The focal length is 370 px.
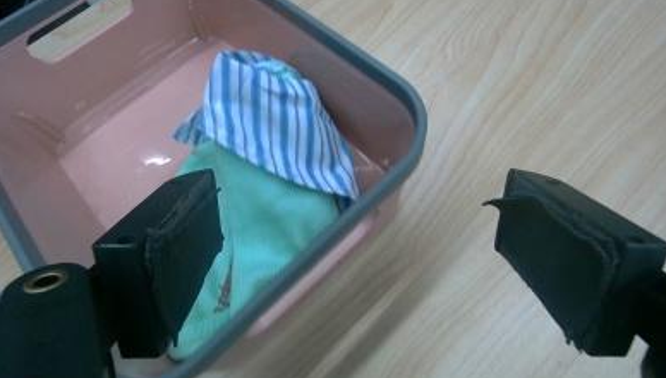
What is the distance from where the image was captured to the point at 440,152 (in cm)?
27.1

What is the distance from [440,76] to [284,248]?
7.42 inches

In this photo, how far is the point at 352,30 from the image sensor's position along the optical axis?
0.334 metres

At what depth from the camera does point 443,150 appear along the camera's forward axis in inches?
10.70

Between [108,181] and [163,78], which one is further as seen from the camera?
[163,78]

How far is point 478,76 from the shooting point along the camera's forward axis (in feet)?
0.976

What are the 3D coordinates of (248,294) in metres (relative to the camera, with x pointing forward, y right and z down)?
(0.219, -0.050, 0.062)

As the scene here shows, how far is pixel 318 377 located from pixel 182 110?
23.0 cm

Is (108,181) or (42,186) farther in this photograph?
(108,181)

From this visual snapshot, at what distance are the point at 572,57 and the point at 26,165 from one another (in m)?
0.408

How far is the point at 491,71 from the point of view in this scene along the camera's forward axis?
0.979ft

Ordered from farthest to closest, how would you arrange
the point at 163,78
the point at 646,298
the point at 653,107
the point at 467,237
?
the point at 163,78, the point at 653,107, the point at 467,237, the point at 646,298

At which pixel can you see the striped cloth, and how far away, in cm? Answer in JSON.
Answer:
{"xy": [270, 126], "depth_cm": 21.6}

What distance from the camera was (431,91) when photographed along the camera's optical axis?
0.295 m

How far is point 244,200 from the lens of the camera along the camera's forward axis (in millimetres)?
221

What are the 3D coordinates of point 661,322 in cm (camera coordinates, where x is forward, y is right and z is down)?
(6.2, 5.6, 2.3)

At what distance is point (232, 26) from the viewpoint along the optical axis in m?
0.308

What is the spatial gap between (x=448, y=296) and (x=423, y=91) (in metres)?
0.158
